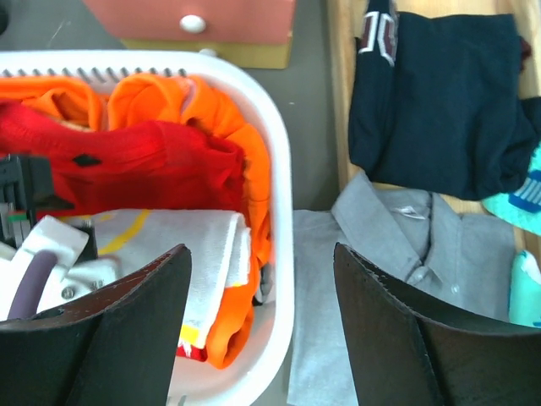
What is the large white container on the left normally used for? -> It is normally used for holding or carrying things such as laundry.
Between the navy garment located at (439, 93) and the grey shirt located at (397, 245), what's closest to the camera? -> grey shirt
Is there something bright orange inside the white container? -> Yes, there is.
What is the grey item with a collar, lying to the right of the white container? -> It is a grey collared shirt.
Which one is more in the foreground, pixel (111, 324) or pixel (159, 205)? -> pixel (111, 324)
